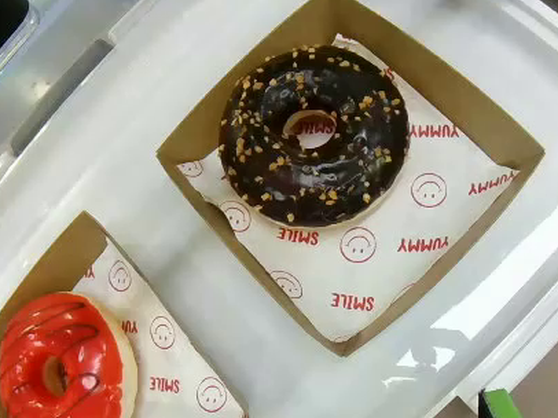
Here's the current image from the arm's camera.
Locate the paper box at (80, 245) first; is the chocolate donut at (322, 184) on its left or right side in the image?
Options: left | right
right
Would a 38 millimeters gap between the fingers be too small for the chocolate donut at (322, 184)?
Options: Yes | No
Yes
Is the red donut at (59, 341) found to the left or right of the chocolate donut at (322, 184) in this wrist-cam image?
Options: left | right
left
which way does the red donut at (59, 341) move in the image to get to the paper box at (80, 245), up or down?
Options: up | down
up
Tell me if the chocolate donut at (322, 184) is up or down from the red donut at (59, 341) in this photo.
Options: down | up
up
